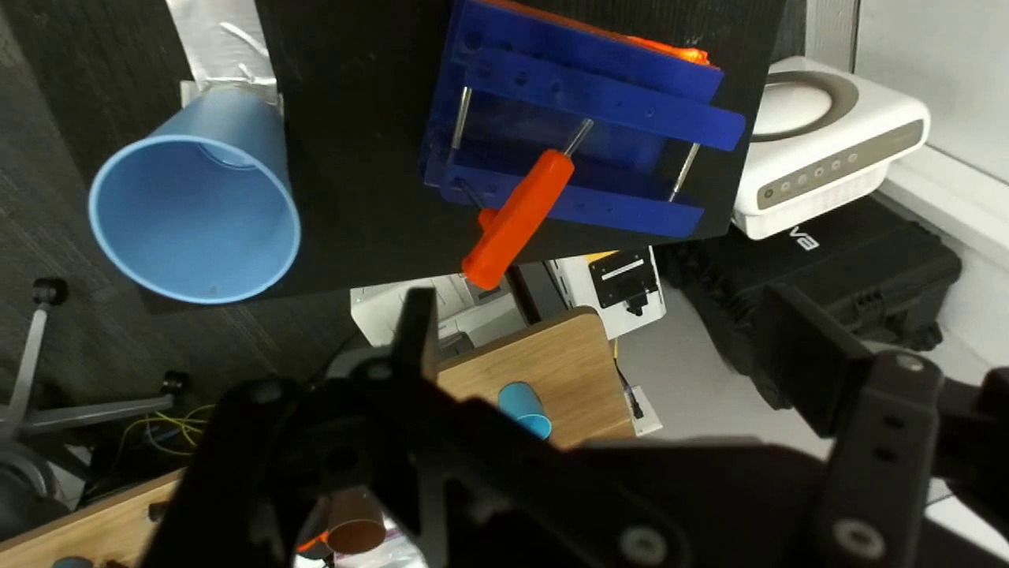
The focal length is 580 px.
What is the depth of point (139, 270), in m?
0.279
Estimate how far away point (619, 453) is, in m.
0.093
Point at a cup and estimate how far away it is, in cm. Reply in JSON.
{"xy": [191, 203], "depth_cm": 33.7}
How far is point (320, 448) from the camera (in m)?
0.111
